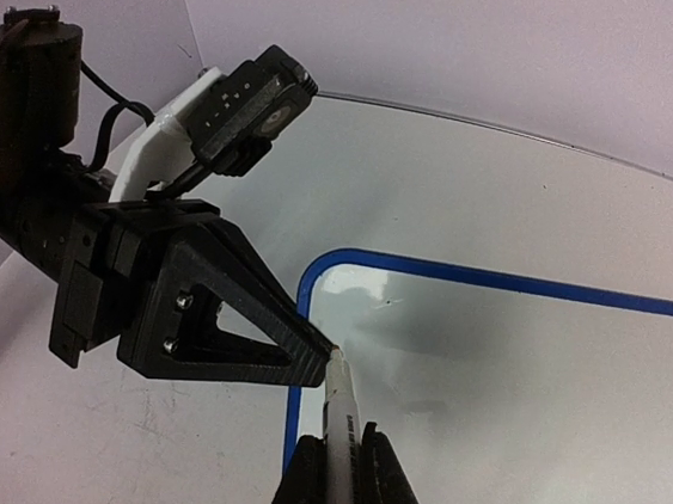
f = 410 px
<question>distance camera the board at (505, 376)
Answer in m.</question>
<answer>About 0.311 m from the camera.</answer>
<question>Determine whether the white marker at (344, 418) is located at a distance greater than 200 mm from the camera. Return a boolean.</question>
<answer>False</answer>
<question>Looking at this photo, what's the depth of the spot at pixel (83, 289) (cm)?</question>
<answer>That's 13.0 cm.</answer>
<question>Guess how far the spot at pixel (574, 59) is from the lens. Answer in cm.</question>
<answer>About 44.4 cm from the camera.</answer>
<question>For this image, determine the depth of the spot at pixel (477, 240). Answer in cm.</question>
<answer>Depth: 40.8 cm.</answer>
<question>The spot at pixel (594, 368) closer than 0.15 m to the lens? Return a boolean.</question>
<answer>False</answer>
